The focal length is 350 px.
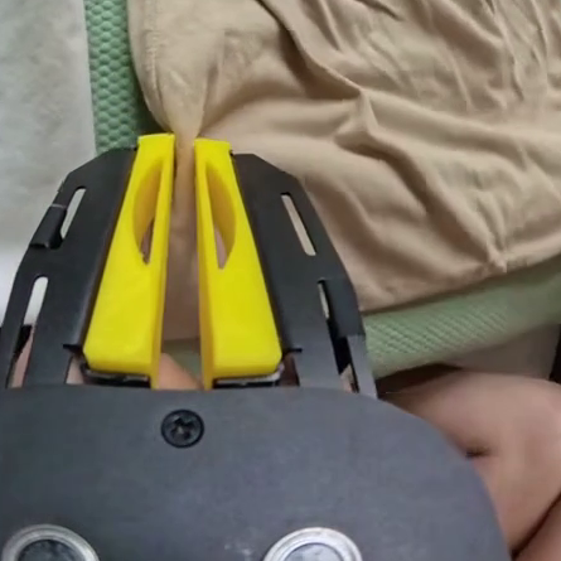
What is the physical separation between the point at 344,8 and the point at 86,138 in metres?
0.222

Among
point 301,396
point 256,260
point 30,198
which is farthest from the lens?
point 30,198

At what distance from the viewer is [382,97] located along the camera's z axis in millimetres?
256

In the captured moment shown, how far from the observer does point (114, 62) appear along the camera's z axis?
19.4 centimetres

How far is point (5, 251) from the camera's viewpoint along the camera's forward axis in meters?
0.173

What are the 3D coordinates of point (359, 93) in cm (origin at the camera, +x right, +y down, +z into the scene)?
(6.7, -13.7, 24.7)

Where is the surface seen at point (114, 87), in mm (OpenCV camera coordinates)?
(-114, -130, 200)

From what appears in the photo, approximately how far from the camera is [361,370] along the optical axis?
0.078 meters

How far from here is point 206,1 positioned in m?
0.187

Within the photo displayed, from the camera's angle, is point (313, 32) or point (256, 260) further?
point (313, 32)

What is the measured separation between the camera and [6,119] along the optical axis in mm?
136

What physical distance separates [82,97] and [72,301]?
14.3 cm

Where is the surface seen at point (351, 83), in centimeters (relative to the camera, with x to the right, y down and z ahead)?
(6.0, -14.2, 24.0)

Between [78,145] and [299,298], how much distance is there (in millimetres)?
158

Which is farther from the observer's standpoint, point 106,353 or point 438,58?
point 438,58

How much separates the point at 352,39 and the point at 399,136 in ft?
0.285

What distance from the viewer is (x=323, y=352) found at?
3.03 inches

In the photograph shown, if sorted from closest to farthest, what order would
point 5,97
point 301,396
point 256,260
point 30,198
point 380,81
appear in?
1. point 301,396
2. point 256,260
3. point 5,97
4. point 30,198
5. point 380,81

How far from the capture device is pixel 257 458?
2.23 inches

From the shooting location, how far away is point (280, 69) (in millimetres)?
223

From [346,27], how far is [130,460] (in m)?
0.295

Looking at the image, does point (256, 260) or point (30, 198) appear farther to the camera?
point (30, 198)
